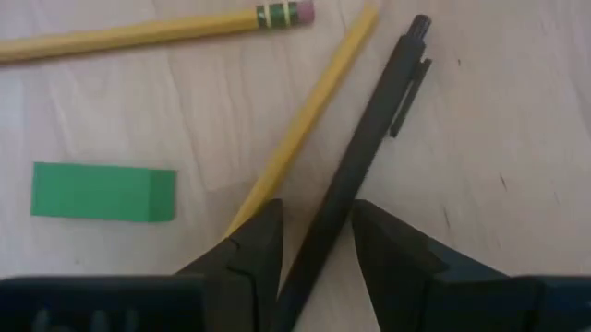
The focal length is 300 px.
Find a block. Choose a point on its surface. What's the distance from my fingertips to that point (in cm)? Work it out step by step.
Where the fingertips would meet: at (323, 214), depth ≈ 10.9 cm
Block: at (93, 192), depth ≈ 10.5 cm
Ahead = object depth − fingertip depth = 10.5 − 10.9 = -0.4 cm
Right of the fingertips ≈ -8.2 cm
Down from the fingertips ≈ -0.8 cm
Straight-line distance = √(ahead² + right² + down²) = √((-0.4)² + (-8.2)² + (-0.8)²) = 8.2 cm
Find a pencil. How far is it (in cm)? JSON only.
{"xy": [278, 15], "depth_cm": 10.5}
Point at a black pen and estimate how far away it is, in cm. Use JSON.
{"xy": [403, 75], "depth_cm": 10.1}
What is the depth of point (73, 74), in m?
0.112
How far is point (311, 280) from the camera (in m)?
0.104
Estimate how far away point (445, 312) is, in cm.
5.5
